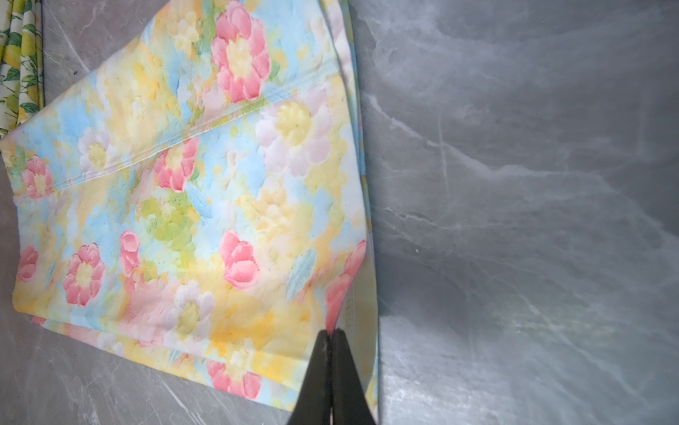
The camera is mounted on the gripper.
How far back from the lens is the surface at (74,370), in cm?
I'd say 23.9 centimetres.
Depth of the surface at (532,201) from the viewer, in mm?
I'd estimate 102 millimetres.
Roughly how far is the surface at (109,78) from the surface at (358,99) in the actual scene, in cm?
Just about 19.7 centimetres.
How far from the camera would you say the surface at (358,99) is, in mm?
127 millimetres from the camera.
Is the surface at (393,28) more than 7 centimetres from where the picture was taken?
Yes.
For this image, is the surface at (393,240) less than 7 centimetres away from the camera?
No.
